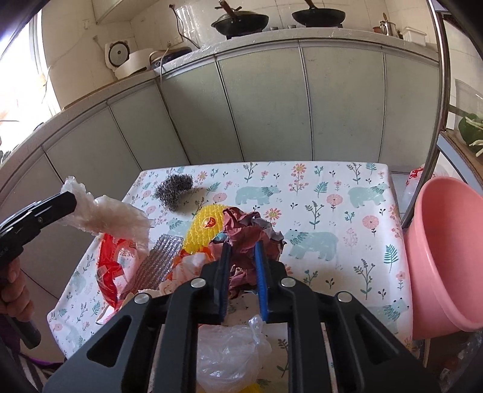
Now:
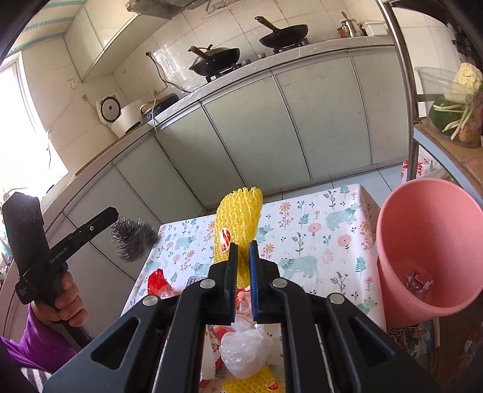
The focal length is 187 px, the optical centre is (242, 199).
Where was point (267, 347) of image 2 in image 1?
[262, 357]
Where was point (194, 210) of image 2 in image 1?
hidden
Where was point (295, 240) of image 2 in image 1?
[310, 209]
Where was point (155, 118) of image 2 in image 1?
[162, 65]
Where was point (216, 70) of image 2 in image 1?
[239, 32]
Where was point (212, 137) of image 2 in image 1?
[218, 95]
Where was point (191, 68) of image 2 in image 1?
[213, 24]
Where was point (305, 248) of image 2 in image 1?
[322, 222]
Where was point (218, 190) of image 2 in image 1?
[212, 153]
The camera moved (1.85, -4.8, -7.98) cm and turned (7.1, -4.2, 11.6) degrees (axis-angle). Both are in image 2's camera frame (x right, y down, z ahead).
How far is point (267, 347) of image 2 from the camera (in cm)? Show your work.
Same point in image 1: (262, 357)
Lens distortion: too large to triangulate
Estimated depth ≈ 16.3 cm
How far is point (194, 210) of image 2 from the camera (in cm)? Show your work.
Same point in image 1: hidden, so can't triangulate
Estimated depth ≈ 126.1 cm
